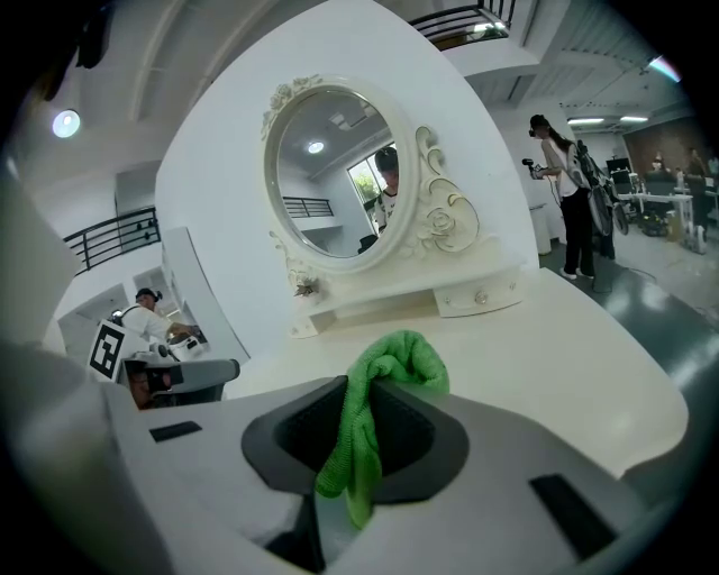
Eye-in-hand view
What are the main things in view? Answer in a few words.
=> Gripper, cloth, oval mirror, white dressing table, people, railings
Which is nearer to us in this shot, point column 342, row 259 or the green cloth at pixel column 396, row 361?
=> The green cloth at pixel column 396, row 361
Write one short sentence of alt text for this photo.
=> A gripper holds a cloth in front of a white dressing table with an ornate mirror.
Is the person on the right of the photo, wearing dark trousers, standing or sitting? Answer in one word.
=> Standing
